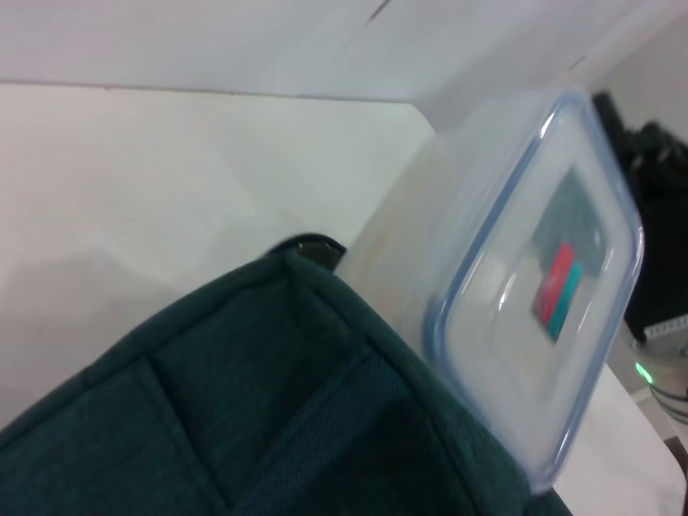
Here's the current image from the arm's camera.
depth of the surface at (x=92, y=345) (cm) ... 34.4
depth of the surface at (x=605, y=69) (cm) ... 144.1
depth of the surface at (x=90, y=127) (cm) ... 43.0
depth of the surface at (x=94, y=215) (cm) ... 39.2
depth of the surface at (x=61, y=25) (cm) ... 38.3
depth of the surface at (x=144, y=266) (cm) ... 39.8
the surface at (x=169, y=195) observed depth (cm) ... 44.8
